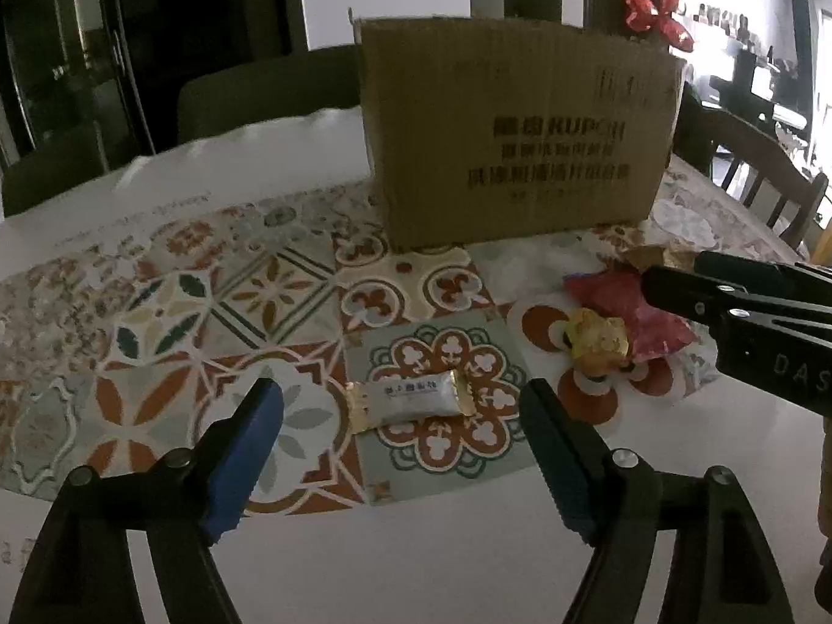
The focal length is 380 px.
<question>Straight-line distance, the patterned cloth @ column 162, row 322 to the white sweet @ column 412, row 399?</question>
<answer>18.5 centimetres</answer>
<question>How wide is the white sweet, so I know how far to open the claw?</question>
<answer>2.1 centimetres</answer>
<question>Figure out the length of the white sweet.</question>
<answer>6.0 centimetres</answer>
